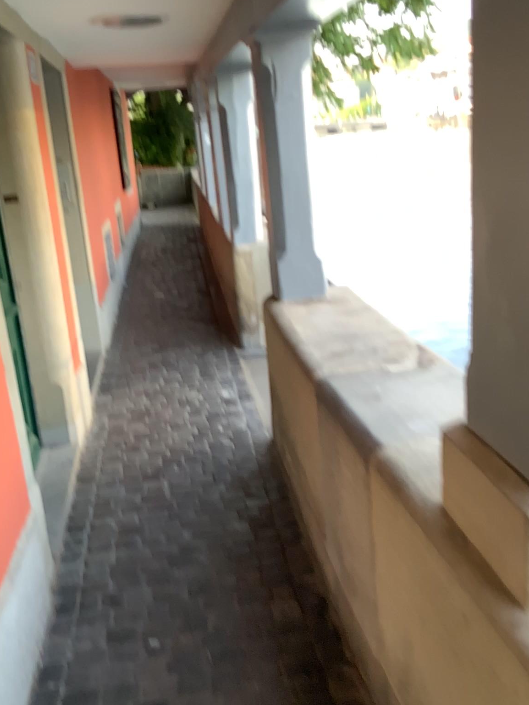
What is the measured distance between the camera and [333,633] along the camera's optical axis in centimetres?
224

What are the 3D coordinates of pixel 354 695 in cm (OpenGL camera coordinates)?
(24, -92, -199)

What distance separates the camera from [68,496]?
3197 millimetres

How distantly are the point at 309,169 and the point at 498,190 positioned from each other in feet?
8.54

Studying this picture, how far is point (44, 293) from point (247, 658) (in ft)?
6.83

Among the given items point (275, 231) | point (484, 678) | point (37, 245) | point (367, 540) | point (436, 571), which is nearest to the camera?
point (484, 678)

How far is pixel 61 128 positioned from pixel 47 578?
252 centimetres

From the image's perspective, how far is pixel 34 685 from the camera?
2065mm

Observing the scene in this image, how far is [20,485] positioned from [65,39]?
2611 mm

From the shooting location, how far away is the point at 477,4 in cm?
108

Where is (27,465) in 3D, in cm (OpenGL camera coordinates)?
(-79, -38, -242)

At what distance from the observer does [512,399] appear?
1146 mm

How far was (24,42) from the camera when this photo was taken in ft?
11.3

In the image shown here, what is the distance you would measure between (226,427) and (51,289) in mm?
1146

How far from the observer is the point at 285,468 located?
10.0 feet

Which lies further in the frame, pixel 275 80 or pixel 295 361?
pixel 275 80

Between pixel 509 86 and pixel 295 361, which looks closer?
pixel 509 86

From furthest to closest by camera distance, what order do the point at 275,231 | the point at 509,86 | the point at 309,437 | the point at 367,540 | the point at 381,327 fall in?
1. the point at 275,231
2. the point at 381,327
3. the point at 309,437
4. the point at 367,540
5. the point at 509,86

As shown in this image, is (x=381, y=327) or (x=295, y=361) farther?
(x=381, y=327)

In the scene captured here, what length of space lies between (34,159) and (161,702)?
8.38 feet

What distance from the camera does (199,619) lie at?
231 cm

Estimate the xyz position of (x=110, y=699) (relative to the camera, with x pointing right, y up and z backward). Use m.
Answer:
(-0.43, -0.95, -2.01)

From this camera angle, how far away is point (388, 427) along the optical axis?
6.02 ft
